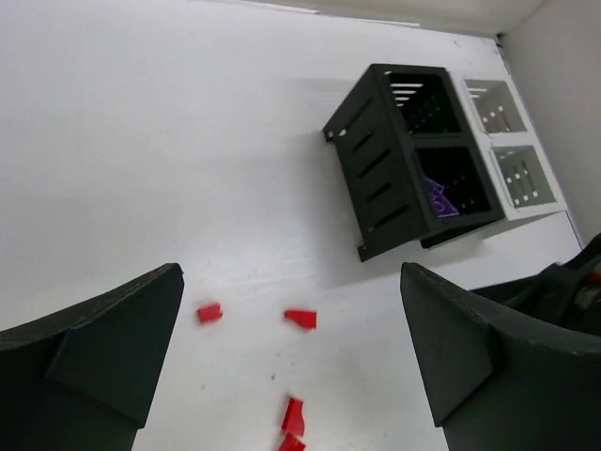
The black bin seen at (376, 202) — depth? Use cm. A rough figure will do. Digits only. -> 41
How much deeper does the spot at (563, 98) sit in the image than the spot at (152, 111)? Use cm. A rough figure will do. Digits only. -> 26
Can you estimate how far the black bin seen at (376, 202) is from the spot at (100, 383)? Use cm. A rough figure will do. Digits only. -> 36
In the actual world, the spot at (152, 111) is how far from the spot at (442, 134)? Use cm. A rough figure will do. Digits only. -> 33
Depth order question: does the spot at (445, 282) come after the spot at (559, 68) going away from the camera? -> No
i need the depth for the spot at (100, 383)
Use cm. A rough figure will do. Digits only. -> 9
